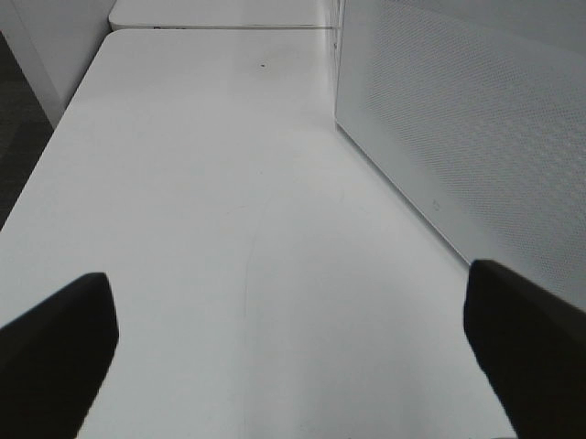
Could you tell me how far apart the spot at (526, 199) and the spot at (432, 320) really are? 5 in
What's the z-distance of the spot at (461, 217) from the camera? 15 in
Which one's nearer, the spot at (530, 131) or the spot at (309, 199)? the spot at (530, 131)
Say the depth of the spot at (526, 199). 12 in
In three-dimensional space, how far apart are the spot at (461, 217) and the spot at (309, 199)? 6 in
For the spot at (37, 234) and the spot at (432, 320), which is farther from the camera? the spot at (37, 234)
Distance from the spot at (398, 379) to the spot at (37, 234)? 14 in
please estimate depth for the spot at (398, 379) 14 in
